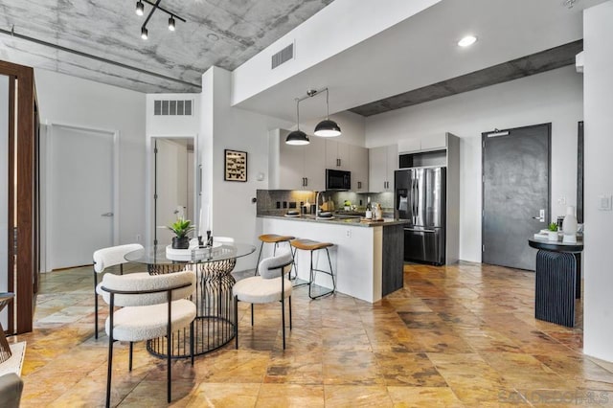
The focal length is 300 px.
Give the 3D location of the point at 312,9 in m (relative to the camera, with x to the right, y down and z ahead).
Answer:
(0.07, -2.14, 3.26)

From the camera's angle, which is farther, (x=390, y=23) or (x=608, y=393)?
(x=390, y=23)

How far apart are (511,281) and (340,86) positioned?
3.80 meters

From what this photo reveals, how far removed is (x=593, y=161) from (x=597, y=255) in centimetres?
71

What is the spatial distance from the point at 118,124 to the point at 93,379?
4772mm

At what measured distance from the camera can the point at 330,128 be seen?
151 inches

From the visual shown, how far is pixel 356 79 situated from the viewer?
12.2 ft

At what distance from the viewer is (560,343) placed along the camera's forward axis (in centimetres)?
254

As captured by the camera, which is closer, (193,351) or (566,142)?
(193,351)

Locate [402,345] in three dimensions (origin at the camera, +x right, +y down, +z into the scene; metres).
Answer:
(0.81, 1.19, 2.51)

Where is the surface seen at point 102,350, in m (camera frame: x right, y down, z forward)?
(-1.67, 1.19, 2.42)

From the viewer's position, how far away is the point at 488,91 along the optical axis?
542 cm

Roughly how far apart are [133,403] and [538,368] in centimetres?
276

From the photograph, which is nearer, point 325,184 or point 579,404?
point 579,404

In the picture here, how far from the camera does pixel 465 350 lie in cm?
243

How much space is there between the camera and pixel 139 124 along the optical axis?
5.66 meters

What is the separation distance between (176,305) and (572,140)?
19.2 ft

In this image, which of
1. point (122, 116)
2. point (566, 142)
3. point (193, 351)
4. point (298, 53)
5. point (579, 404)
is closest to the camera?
point (579, 404)

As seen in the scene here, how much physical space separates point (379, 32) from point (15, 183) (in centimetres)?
355

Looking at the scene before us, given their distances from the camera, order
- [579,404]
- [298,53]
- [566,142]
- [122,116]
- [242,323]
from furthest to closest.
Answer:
1. [122,116]
2. [566,142]
3. [298,53]
4. [242,323]
5. [579,404]

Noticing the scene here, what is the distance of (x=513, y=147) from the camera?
16.8ft

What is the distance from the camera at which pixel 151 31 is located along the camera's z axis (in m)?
3.73

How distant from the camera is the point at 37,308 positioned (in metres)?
3.28
